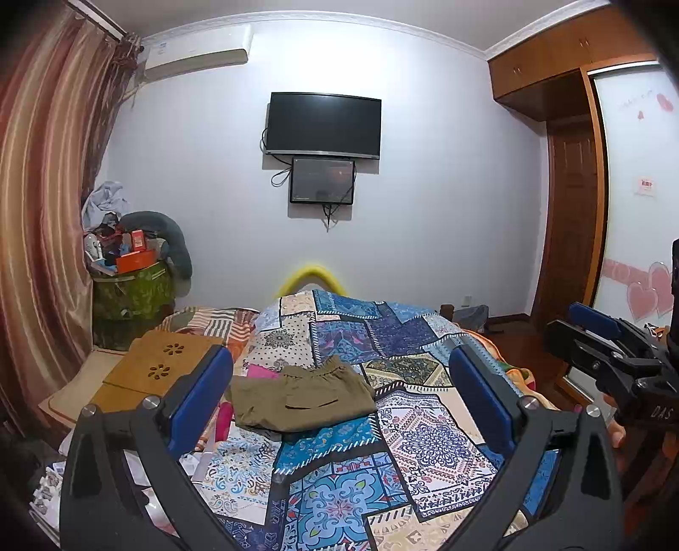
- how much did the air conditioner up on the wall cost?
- i can't tell its price from a photo.
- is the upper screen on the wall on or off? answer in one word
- off
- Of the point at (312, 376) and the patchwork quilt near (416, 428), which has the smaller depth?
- The nearer one is the patchwork quilt near (416, 428).
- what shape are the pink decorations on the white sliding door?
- heart shaped
